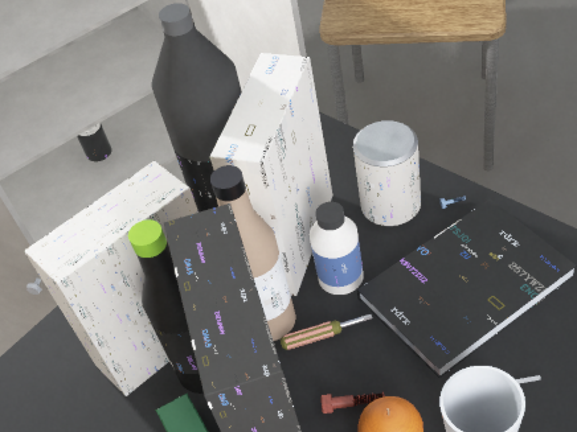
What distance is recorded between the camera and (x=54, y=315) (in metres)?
1.02

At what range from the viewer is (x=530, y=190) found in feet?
7.38

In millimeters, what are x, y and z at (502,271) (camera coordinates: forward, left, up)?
(943, -238, -62)

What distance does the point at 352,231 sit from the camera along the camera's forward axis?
3.045 ft

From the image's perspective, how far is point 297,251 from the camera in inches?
38.11

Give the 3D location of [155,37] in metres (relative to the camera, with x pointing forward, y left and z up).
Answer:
(2.178, 0.324, 0.436)

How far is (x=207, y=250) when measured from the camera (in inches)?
27.54

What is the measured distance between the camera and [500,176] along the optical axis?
2.30 metres

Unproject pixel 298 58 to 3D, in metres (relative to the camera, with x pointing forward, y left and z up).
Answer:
(0.926, -0.011, 0.166)

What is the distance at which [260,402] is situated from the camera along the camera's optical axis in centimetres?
63.3

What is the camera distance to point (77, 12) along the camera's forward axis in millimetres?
1903

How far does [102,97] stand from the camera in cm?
205.3
